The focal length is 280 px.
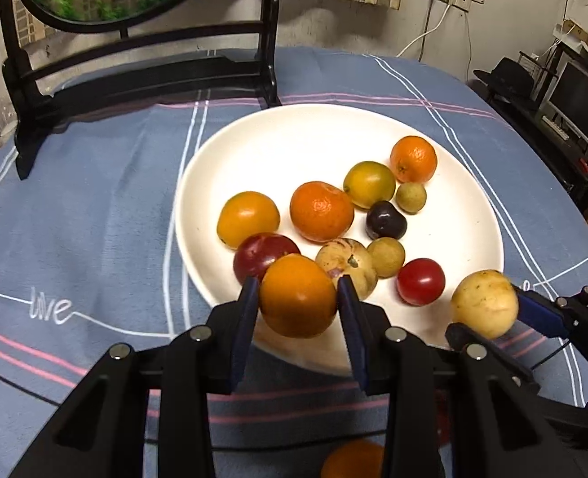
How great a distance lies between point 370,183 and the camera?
198 millimetres

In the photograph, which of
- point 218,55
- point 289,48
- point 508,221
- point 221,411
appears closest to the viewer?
point 221,411

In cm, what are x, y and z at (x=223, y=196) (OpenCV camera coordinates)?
(-5.4, -3.2, 20.6)

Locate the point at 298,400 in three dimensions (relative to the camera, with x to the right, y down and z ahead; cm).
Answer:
(0.2, 9.4, 14.1)

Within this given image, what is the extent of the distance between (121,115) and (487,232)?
0.43 metres

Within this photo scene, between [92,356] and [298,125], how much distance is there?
0.26 m

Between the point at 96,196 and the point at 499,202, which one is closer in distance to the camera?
the point at 96,196

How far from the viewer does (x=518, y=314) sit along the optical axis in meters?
0.12

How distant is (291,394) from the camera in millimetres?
143

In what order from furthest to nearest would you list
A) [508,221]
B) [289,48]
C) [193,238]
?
[289,48] → [508,221] → [193,238]

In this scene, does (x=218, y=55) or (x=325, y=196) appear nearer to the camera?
(x=325, y=196)

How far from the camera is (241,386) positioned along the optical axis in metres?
0.14

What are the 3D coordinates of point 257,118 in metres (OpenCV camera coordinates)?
(-0.035, -0.112, 0.240)

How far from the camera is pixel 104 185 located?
0.21 metres

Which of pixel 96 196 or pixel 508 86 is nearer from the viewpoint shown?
pixel 96 196

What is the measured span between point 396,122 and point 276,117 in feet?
0.42

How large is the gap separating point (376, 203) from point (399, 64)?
399 millimetres

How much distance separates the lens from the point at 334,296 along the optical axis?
0.397 ft

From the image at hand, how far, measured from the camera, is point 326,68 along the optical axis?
1.220ft

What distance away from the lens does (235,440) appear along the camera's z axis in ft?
0.41

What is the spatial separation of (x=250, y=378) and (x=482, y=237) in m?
0.20

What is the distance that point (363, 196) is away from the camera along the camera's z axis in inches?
7.92

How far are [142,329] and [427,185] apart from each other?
0.27 m
